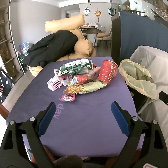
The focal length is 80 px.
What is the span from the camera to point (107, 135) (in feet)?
0.57

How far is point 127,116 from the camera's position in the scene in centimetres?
7.2

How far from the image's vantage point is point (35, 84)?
405 millimetres

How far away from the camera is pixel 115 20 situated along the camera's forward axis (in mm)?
541

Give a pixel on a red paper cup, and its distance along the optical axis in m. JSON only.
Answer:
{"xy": [108, 71], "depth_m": 0.285}

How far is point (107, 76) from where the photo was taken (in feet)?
0.94

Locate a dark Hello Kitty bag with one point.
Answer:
[0,84]

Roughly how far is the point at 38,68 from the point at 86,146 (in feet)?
2.41

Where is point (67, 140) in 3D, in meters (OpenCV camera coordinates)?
(-0.043, 0.154, 0.171)

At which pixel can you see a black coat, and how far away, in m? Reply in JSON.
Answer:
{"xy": [53, 47], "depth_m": 0.702}

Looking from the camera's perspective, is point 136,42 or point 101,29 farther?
point 101,29

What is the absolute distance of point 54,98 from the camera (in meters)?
0.31

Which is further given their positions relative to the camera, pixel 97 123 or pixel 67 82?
pixel 67 82

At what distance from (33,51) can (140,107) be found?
1058mm

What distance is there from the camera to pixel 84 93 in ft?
0.95

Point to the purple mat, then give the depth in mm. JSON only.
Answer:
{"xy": [86, 116], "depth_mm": 228}

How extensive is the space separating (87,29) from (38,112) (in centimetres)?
298.6

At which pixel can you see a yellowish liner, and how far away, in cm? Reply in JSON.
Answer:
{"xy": [137, 76], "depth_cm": 42.0}

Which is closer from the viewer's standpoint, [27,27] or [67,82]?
[67,82]

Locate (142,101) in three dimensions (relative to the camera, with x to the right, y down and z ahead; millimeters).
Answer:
(353, 108, 376)

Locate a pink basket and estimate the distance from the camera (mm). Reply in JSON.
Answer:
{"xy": [54, 83], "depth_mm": 337}

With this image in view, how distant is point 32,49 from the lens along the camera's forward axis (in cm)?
67.0

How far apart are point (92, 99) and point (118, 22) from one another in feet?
2.11
